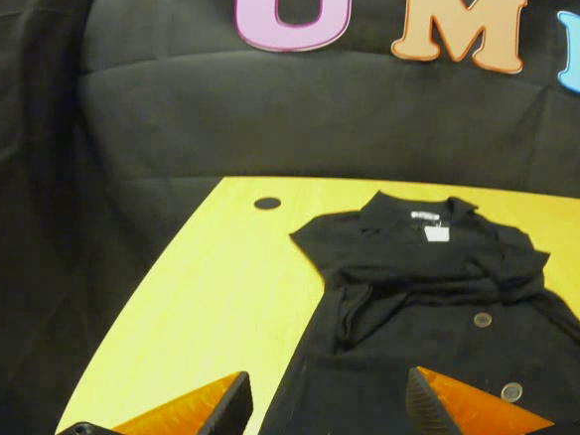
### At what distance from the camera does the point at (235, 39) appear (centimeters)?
61.6 cm

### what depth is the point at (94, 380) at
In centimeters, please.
25.4 cm

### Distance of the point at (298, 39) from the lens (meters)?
0.603 m

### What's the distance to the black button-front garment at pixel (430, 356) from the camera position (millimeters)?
264 mm

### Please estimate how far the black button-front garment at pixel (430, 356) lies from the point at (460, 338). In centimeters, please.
4.5 cm

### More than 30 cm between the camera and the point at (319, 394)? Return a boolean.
false

